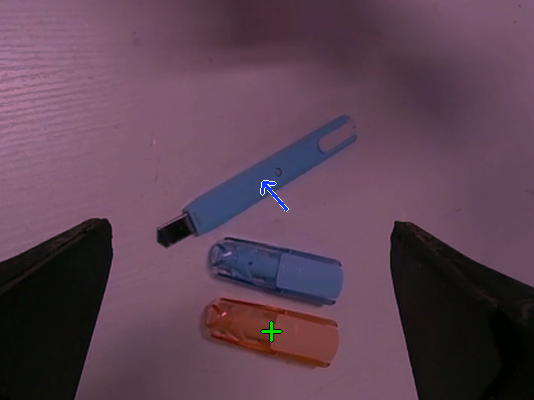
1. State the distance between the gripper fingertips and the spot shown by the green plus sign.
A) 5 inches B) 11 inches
A
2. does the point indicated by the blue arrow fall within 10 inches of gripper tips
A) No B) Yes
B
